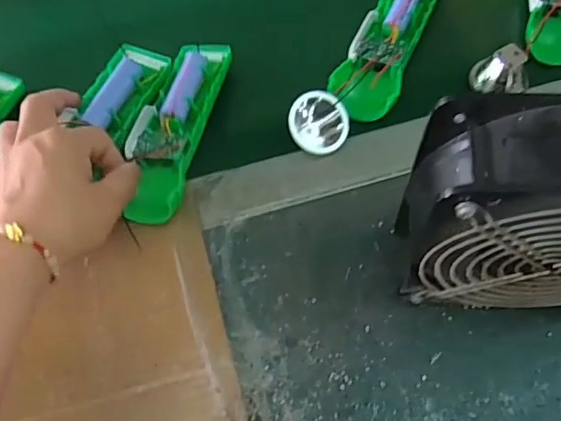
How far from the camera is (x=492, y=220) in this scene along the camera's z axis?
9.21 inches

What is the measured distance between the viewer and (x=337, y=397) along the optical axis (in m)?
0.324

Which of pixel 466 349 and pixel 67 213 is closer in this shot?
pixel 67 213

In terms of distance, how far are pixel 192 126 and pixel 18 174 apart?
0.121 meters

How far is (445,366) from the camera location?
1.074 ft

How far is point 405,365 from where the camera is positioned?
0.330 metres

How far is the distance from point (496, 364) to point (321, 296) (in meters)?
0.121

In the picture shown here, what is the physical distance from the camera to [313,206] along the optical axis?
0.380 metres

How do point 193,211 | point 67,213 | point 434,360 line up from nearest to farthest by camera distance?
1. point 67,213
2. point 434,360
3. point 193,211

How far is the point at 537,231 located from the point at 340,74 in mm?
207

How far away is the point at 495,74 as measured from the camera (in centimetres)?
39.9

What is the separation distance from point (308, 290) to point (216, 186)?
0.102 m

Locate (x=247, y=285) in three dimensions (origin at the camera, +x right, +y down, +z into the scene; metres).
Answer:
(-0.022, 0.052, 0.361)

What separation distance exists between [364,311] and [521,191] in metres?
0.153

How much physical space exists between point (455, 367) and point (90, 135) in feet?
0.892

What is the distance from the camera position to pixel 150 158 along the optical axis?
1.232ft

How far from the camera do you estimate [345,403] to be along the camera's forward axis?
1.056 feet

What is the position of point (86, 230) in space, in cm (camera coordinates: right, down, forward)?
(-11.2, 1.3, 31.1)

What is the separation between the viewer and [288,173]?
391 mm

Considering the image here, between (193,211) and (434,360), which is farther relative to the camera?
(193,211)

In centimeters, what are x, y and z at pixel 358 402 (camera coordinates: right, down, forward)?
(5.0, 12.2, 32.2)

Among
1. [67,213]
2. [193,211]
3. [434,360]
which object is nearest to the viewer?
[67,213]
